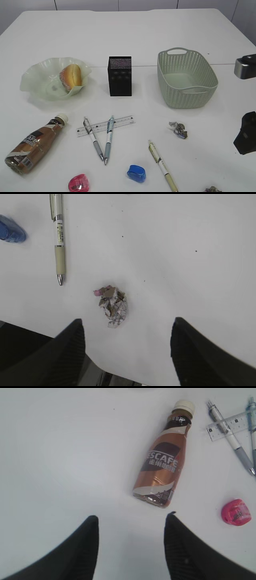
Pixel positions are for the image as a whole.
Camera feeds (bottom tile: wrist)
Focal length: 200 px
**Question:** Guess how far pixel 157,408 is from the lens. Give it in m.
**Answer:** approximately 0.336m

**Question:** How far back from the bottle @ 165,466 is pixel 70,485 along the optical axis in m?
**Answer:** approximately 0.042m

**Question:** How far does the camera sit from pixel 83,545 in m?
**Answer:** approximately 0.085m

